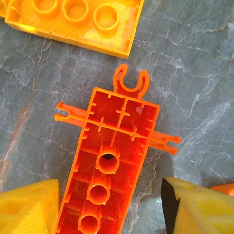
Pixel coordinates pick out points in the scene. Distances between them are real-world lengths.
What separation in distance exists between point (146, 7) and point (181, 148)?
82mm

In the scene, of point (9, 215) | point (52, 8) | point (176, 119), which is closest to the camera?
point (9, 215)

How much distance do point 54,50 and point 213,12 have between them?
0.091 m

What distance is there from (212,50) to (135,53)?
4.3 cm

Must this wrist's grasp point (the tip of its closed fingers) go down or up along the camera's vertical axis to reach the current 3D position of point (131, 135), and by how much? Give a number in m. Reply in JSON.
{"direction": "up", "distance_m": 0.026}

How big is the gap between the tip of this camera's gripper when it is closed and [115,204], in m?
0.016

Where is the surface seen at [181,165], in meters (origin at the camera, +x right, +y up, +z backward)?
(0.037, -0.028, -0.114)

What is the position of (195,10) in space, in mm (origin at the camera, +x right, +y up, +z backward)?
(43, 59, -108)

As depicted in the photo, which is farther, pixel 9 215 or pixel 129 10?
pixel 129 10

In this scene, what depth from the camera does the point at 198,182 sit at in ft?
0.378

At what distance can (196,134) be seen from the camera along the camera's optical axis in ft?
0.371

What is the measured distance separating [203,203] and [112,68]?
7.8 cm

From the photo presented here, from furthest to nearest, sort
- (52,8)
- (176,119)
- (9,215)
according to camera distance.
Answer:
(176,119) → (52,8) → (9,215)

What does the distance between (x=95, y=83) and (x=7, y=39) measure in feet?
0.183

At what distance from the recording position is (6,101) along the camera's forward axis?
10.7 centimetres

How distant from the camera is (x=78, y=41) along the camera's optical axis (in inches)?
3.65

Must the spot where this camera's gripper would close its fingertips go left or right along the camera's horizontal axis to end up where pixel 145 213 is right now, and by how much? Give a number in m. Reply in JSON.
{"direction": "right", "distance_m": 0.021}

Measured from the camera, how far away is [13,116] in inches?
4.25

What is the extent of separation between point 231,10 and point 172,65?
43mm

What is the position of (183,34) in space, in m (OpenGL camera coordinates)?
(0.037, 0.046, -0.108)

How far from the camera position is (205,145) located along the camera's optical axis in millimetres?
114

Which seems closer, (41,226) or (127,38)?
(41,226)

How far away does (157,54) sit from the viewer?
109 mm

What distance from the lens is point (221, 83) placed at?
11.1 centimetres

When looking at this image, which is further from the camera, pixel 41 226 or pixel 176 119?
pixel 176 119

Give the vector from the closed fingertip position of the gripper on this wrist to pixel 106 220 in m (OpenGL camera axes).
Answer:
(-0.001, -0.020, -0.007)

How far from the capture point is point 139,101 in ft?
0.297
